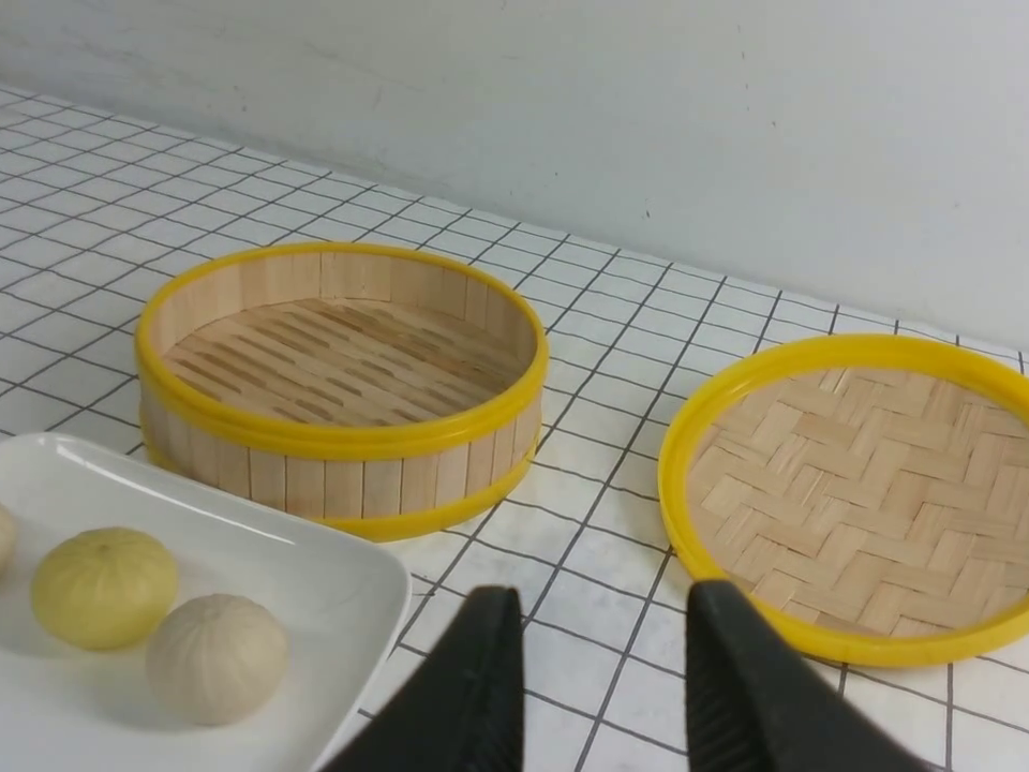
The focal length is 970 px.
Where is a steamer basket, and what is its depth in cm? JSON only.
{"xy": [345, 357], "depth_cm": 59.5}
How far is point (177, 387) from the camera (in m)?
0.474
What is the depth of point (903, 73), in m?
0.721
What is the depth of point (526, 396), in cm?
51.9
